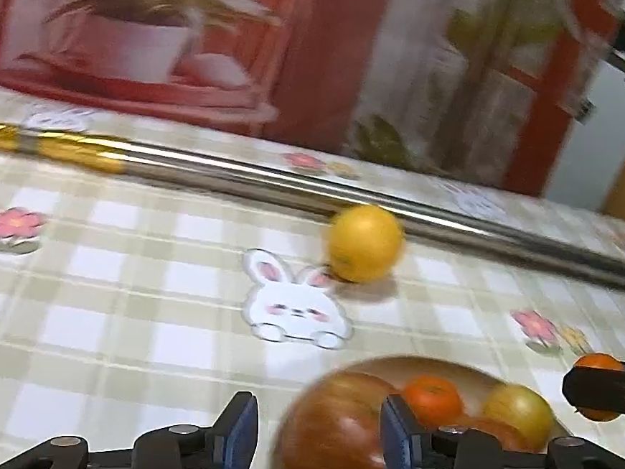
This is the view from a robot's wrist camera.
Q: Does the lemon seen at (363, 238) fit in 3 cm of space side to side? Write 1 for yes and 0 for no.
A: 0
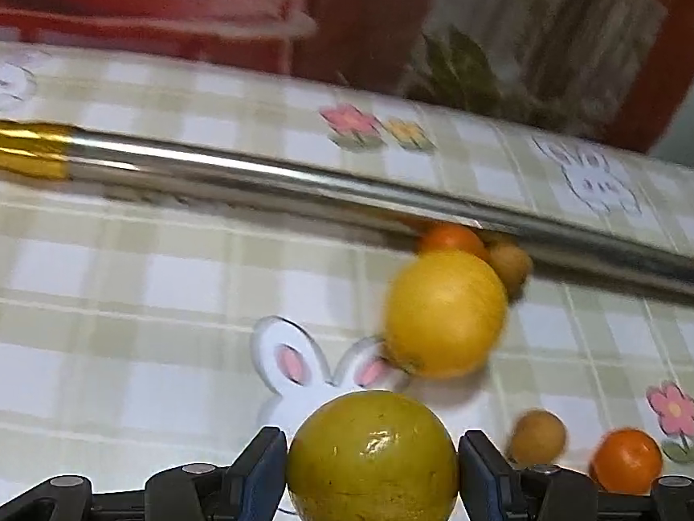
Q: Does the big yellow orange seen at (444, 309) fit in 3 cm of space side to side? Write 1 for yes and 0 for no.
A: 0
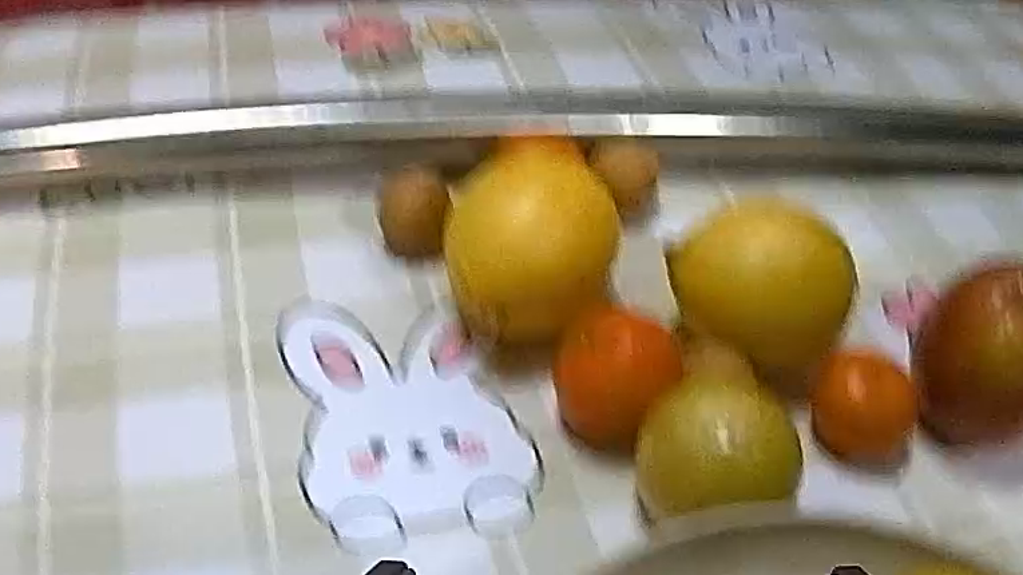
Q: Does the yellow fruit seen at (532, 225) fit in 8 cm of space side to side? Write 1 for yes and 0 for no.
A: 1
